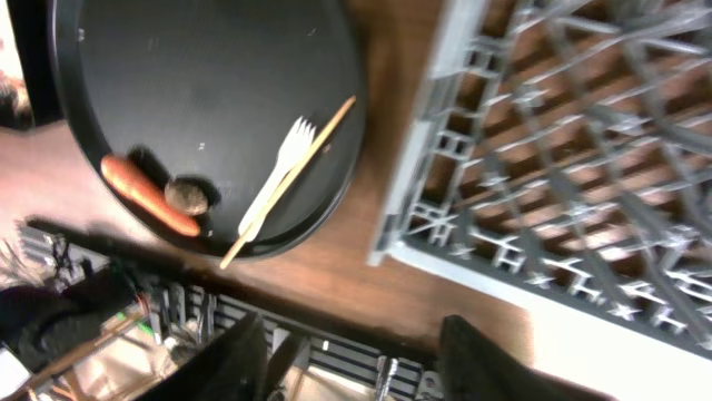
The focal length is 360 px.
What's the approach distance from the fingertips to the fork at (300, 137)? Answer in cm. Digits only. 27.1
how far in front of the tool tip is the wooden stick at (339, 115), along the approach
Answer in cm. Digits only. 26.1
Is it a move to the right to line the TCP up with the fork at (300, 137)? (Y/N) N.
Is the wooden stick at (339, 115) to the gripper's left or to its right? left
